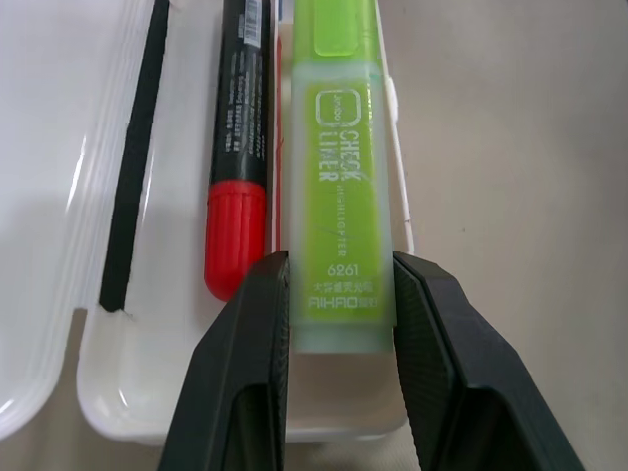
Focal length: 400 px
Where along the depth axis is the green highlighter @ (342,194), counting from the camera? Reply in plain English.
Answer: 3.8 inches, roughly.
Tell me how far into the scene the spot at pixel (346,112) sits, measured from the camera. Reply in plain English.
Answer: About 4.0 inches.
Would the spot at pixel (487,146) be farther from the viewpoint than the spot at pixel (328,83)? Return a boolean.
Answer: true
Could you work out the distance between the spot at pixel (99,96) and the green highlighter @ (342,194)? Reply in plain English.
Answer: Close to 3.5 inches.
